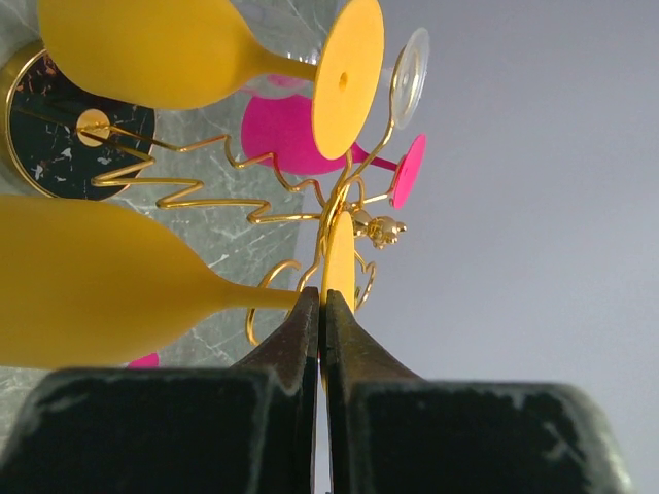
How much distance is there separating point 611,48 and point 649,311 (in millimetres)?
443

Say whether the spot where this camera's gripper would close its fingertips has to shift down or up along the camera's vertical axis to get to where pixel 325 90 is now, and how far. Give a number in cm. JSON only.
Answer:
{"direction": "up", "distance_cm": 8.9}

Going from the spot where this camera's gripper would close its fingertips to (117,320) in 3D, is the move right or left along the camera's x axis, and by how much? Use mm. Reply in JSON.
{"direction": "left", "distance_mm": 82}

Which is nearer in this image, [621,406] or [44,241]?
[44,241]

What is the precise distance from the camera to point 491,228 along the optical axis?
2.532 feet

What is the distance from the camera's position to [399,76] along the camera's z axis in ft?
0.902

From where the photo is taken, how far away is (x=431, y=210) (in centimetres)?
81.4

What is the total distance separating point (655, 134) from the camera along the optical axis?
61.8cm

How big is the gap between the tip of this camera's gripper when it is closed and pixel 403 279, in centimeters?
76.0

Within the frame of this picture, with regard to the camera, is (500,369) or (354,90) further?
(500,369)

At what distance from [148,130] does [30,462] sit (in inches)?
18.76

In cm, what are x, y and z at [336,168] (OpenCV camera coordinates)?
(0.8, -8.2, 40.8)

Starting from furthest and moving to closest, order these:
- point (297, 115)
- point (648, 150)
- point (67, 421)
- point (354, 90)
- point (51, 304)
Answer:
point (648, 150) > point (297, 115) > point (354, 90) > point (51, 304) > point (67, 421)

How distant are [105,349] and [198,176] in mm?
459

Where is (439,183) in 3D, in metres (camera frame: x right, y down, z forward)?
(0.217, -0.130, 0.790)

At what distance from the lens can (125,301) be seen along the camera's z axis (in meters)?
0.154

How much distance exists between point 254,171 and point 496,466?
713mm

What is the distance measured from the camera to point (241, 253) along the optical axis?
77.0 centimetres

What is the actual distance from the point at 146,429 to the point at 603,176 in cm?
80.2

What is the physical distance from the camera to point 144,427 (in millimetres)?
32

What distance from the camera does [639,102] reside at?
0.614m

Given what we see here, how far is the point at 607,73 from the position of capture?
620 millimetres

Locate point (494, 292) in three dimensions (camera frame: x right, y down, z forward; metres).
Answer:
(0.334, 0.087, 0.808)

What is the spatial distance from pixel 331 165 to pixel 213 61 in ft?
0.672

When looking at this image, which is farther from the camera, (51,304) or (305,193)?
(305,193)

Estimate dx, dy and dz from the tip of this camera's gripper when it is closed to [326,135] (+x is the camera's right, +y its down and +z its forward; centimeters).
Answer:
(-0.2, -7.4, 4.5)

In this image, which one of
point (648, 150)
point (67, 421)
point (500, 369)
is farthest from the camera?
point (500, 369)
